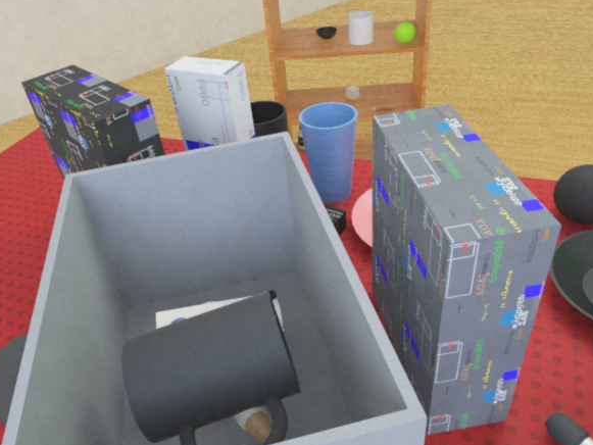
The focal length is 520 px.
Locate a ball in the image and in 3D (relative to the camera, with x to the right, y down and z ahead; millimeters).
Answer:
[585, 194], at (306, -30, 556)

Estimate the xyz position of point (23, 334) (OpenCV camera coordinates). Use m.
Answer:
(-0.279, 0.114, 0.525)

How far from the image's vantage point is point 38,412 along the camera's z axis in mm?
281

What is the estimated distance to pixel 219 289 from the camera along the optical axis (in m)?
0.559

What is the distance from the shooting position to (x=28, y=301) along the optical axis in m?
0.575

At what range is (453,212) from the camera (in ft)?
1.022

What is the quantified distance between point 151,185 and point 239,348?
20.6 centimetres

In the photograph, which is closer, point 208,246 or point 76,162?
point 208,246

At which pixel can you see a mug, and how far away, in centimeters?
[209,373], 32.3 centimeters

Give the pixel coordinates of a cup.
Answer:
[330,148]

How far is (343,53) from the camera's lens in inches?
74.06

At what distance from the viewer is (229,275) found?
553 millimetres

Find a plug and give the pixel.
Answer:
[573,437]

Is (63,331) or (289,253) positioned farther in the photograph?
(289,253)

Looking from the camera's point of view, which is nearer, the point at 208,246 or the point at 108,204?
the point at 108,204

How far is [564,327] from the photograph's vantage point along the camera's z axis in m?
0.485

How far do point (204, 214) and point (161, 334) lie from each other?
0.582 feet

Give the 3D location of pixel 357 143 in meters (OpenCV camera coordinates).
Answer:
(0.284, -0.367, 2.415)

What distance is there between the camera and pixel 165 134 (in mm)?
2700

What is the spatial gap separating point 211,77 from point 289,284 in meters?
0.242

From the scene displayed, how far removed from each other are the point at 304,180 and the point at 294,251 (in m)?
0.159
